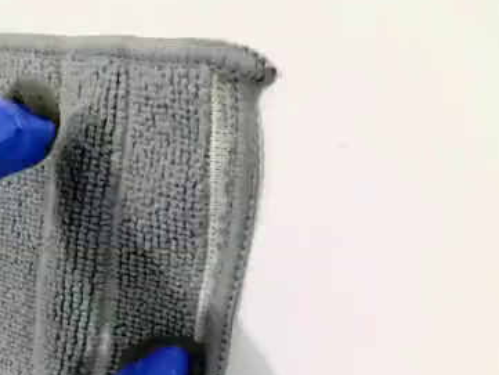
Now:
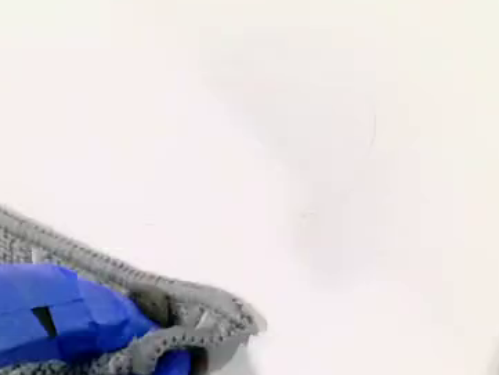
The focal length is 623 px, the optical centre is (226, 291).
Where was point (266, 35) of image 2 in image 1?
out of view
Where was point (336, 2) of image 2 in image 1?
out of view
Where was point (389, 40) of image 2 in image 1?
out of view
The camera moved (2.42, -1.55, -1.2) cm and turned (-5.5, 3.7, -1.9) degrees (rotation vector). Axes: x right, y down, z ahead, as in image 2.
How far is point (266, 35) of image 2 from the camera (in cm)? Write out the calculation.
Same point in image 1: out of view, so can't triangulate
Depth by eye ≈ 8.8 cm
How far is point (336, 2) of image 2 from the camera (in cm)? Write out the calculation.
Same point in image 1: out of view, so can't triangulate
Depth by eye ≈ 8.2 cm
